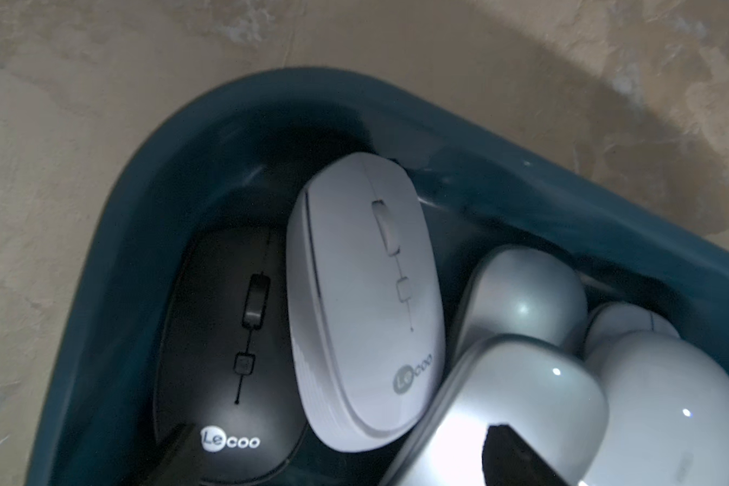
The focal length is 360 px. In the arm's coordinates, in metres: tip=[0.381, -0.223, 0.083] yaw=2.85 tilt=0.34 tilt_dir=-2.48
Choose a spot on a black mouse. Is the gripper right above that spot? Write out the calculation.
Black mouse: pixel (224, 385)
Spot straight below the gripper: (340, 415)
Offset right in the picture ≈ -0.034 m
Offset up in the picture ≈ -0.002 m
Picture right, in the arm's axes = (cos(yaw), sin(yaw)) = (cos(2.85), sin(2.85)) = (-0.958, 0.287)
Picture up, in the arm's axes = (-sin(yaw), cos(yaw)) = (-0.287, -0.958)
Move = offset right * picture right + offset up * picture up = -0.034 * (-0.958, 0.287) + (-0.002) * (-0.287, -0.958) = (0.033, -0.008) m
Target = tip + move = (0.381, -0.223) + (0.033, -0.008) = (0.414, -0.231) m
Length of the move = sqrt(0.033^2 + (-0.008)^2) = 0.034 m
Lined up (within 0.02 m)? 0.034 >= 0.02, so no
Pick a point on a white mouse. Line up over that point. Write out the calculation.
White mouse: pixel (365, 308)
Spot straight below the gripper: (340, 415)
Offset right in the picture ≈ 0.010 m
Offset up in the picture ≈ 0.027 m
Picture right, in the arm's axes = (cos(yaw), sin(yaw)) = (cos(2.85), sin(2.85)) = (-0.958, 0.287)
Picture up, in the arm's axes = (-sin(yaw), cos(yaw)) = (-0.287, -0.958)
Move = offset right * picture right + offset up * picture up = 0.010 * (-0.958, 0.287) + 0.027 * (-0.287, -0.958) = (-0.017, -0.023) m
Target = tip + move = (0.381, -0.223) + (-0.017, -0.023) = (0.364, -0.246) m
Length of the move = sqrt((-0.017)^2 + (-0.023)^2) = 0.029 m
Lined up already (within 0.02 m)? 0.029 >= 0.02, so no
